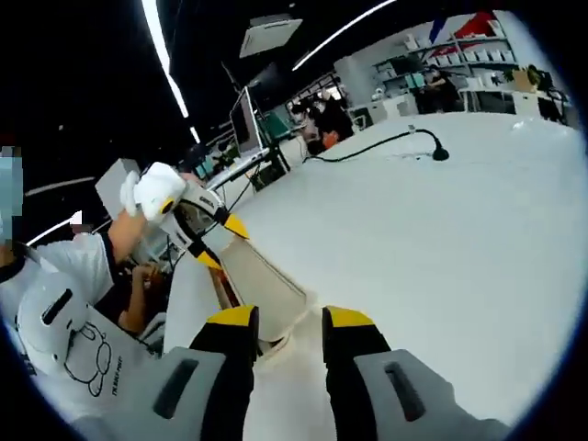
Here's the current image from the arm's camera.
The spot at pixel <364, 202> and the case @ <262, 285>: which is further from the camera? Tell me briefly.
The spot at pixel <364, 202>, I'd say.
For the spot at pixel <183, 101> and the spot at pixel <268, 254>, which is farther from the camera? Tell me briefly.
Probably the spot at pixel <183, 101>.
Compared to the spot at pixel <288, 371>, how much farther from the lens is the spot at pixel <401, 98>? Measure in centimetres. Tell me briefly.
Looks like 244.1 cm.
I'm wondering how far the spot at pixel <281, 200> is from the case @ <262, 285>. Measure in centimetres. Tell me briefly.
Around 31.4 cm, point to point.
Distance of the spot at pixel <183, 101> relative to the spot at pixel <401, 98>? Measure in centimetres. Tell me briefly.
Approximately 426.8 cm.
